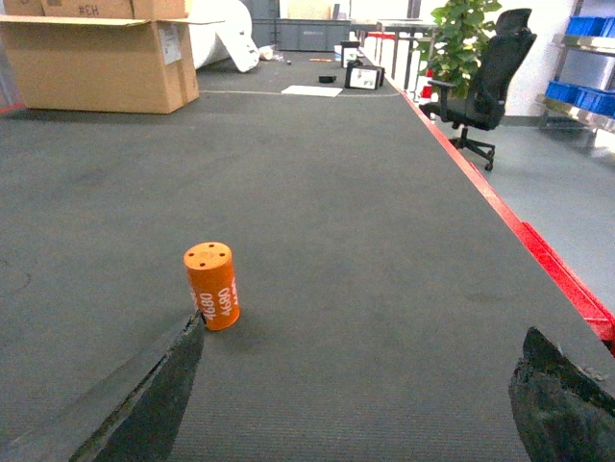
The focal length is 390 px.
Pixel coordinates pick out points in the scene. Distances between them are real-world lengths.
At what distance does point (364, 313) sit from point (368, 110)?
0.961m

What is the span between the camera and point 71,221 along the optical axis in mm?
586

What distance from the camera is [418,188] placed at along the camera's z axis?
2.380ft

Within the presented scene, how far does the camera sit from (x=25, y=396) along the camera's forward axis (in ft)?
1.078

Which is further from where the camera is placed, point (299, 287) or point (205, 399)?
point (299, 287)

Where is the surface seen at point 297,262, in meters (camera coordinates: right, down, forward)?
(-0.023, 0.029, 0.503)

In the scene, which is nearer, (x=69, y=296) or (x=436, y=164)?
(x=69, y=296)

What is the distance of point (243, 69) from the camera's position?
183.6cm

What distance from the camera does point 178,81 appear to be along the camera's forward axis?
1.182 meters

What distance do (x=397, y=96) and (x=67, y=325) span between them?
132.5 centimetres

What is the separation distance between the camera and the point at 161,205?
2.091 ft

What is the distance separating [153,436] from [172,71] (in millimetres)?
1255

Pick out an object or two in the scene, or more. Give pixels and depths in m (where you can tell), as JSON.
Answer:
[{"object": "office chair", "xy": [485, 67]}, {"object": "red strip", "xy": [538, 254], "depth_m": 0.535}, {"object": "potted plant", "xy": [460, 33]}, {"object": "orange cap", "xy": [213, 285], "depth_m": 0.363}]

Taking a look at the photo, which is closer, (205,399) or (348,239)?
(205,399)

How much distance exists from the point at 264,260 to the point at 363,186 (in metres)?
0.303

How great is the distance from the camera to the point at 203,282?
358 mm

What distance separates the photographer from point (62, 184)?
0.706 m

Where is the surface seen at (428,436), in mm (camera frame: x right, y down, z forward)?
(91, 158, 308)
